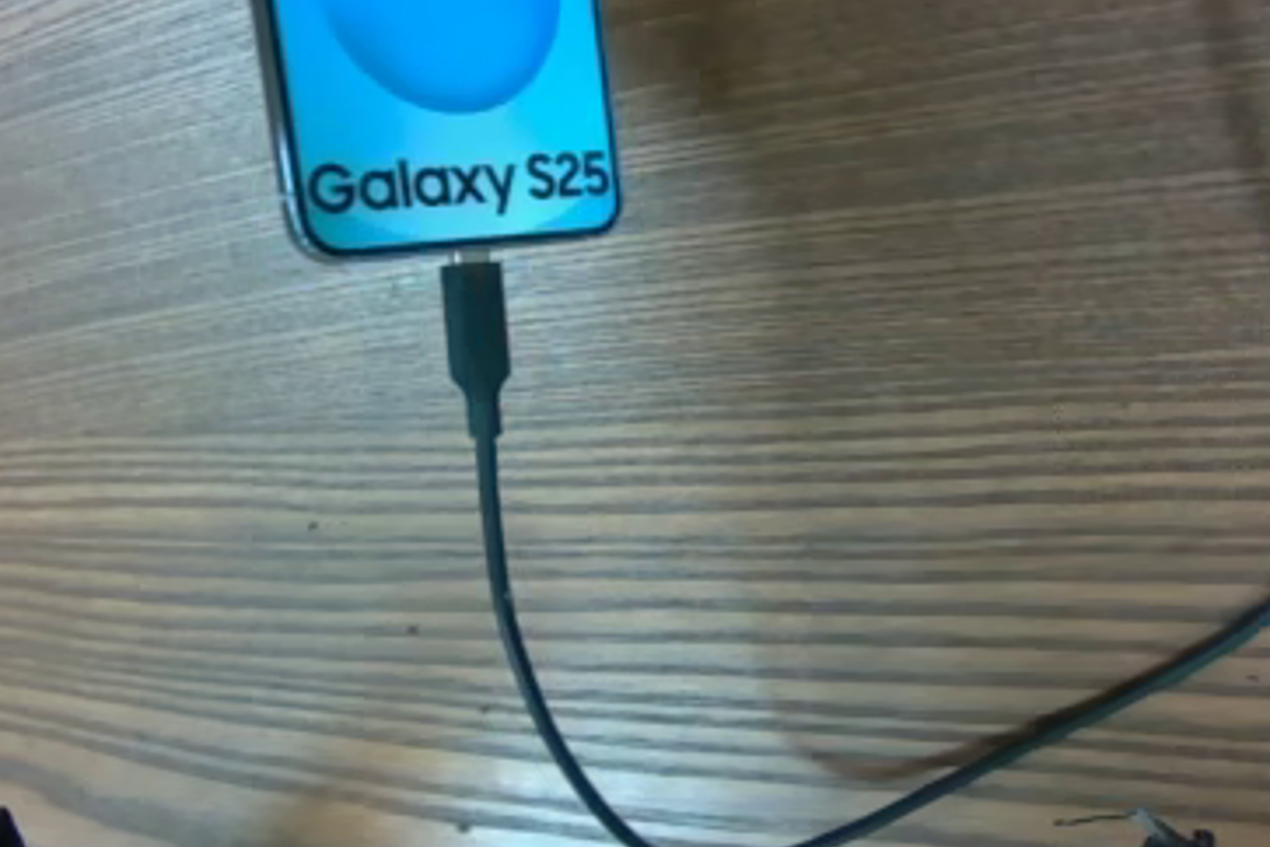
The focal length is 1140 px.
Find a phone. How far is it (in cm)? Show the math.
Position in the image: (428, 12)
Edges: (266, 70), (599, 30)
Size in the image = sqrt((599 - 266)^2 + (70 - 30)^2) = 335 px
Real size ≈ 6.2 cm
Distance from the camera = focal length * real size / size in the image = 1140 * 6.2 / 335 = 21.1 cm
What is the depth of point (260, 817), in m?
0.369
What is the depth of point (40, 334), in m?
0.365
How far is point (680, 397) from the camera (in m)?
0.282
